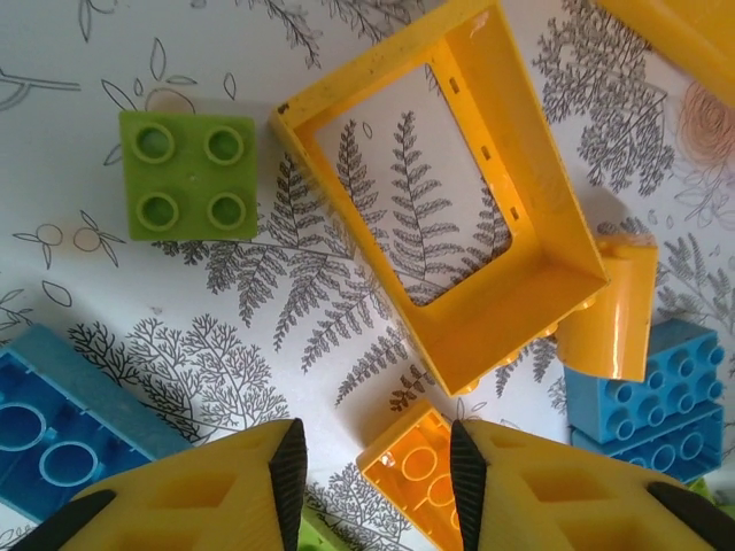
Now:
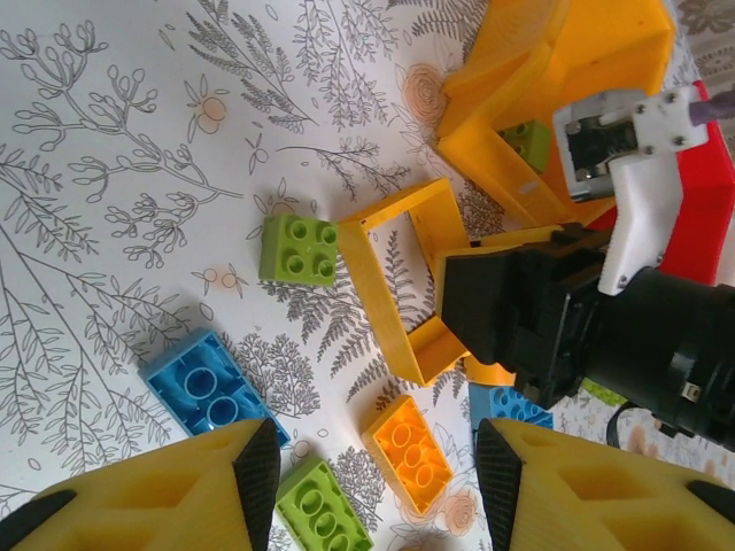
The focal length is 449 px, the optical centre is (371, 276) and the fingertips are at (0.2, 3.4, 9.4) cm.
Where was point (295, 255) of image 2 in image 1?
[153, 192]
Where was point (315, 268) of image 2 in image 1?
[204, 211]
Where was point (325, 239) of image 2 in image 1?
[215, 153]
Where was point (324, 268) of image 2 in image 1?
[221, 208]
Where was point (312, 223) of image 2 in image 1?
[189, 123]
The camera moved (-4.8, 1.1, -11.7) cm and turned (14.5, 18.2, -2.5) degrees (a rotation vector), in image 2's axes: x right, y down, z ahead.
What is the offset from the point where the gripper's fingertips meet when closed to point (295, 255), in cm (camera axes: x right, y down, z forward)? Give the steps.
Match in image 1: (153, 192)
Lens distortion: small
With the camera's turn undone = (153, 192) rotated by (-14.5, -18.2, 2.5) degrees = (-54, 286)
Parallax in x = -54 - 295 = -349 px
Pixels from centre = -54 - 371 = -425 px
Depth = (focal length * move right - pixels from centre * move ahead) / parallax = (449 * (-4.8) - (-425) * (-11.7)) / (-349) = (-2155.2 - 4972.5) / (-349) = -7127.7 / (-349) = 20.4 cm
Right of the camera = (x - centre x) * depth / focal length = (295 - 371) * 20.4 / 449 = -3.5 cm
Down from the camera = (y - centre y) * depth / focal length = (255 - 276) * 20.4 / 449 = -1.0 cm
Offset = (right, down, depth) - fingertips = (-3.5, -1.0, 20.4) - (0.2, 3.4, 9.4) = (-3.7, -4.4, 11.0) cm
Between the fingers? no
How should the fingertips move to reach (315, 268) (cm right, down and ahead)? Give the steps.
Match in image 1: (204, 211)
Lens distortion: small
With the camera's turn undone = (204, 211) rotated by (-14.5, -18.2, 2.5) degrees = (15, 313)
Parallax in x = 15 - 315 = -300 px
Pixels from centre = 15 - 371 = -356 px
Depth = (focal length * move right - pixels from centre * move ahead) / parallax = (449 * (-4.8) - (-356) * (-11.7)) / (-300) = (-2155.2 - 4165.2) / (-300) = -6320.4 / (-300) = 21.1 cm
Right of the camera = (x - centre x) * depth / focal length = (315 - 371) * 21.1 / 449 = -2.6 cm
Down from the camera = (y - centre y) * depth / focal length = (268 - 276) * 21.1 / 449 = -0.4 cm
Offset = (right, down, depth) - fingertips = (-2.6, -0.4, 21.1) - (0.2, 3.4, 9.4) = (-2.8, -3.8, 11.7) cm
Between the fingers? no
